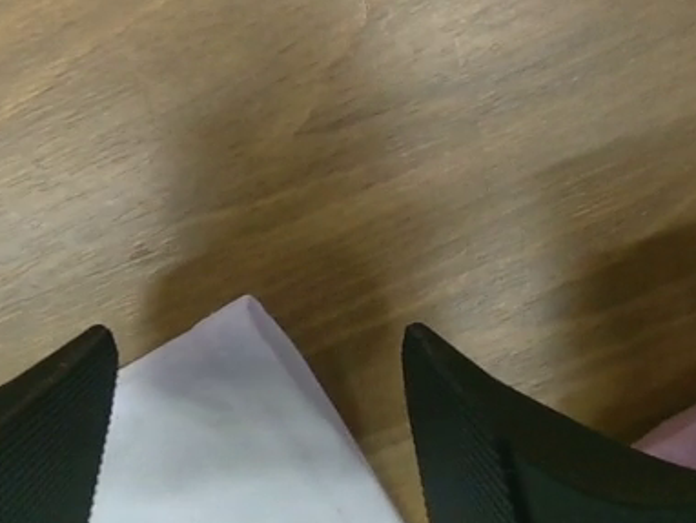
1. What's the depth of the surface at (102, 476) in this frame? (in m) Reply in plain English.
About 0.170 m from the camera.
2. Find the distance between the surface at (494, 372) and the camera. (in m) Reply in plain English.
Roughly 0.169 m from the viewpoint.
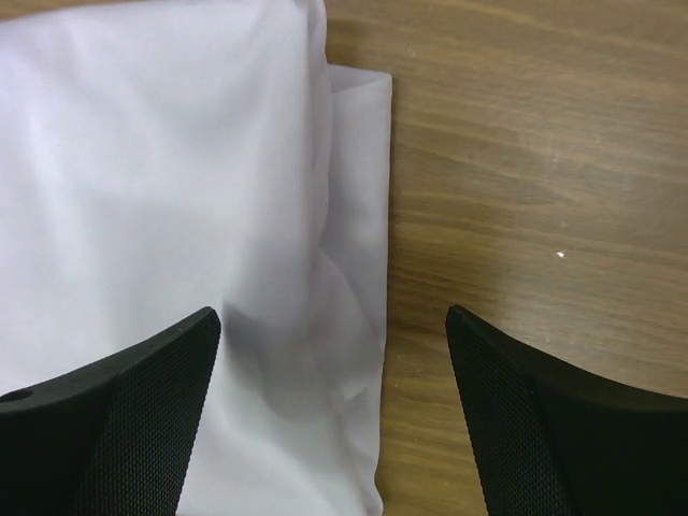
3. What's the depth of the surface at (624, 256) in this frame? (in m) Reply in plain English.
About 0.148 m from the camera.
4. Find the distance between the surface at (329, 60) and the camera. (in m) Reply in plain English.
Roughly 0.148 m from the viewpoint.
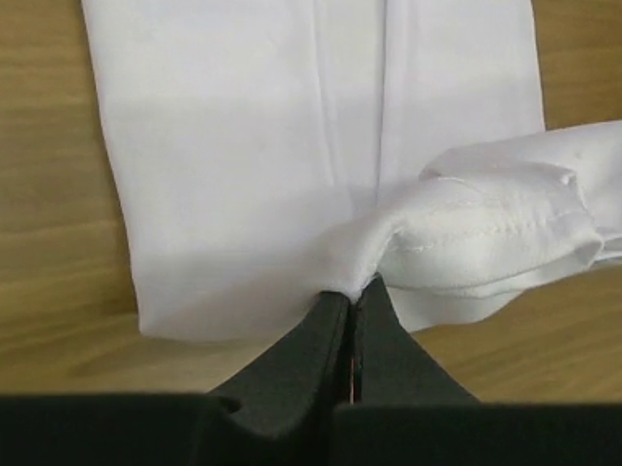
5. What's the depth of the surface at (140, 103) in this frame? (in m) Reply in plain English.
About 0.260 m from the camera.
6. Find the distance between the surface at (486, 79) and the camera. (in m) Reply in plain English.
Roughly 0.341 m from the viewpoint.
